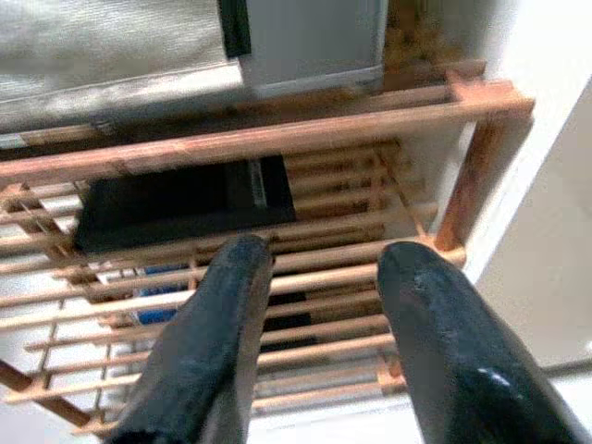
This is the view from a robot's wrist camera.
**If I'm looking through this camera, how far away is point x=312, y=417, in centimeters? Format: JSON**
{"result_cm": 72.1}

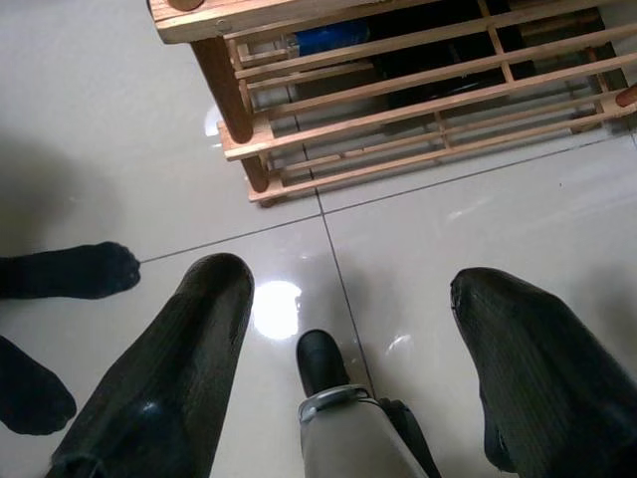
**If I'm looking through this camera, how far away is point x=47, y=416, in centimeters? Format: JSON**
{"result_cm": 59.3}

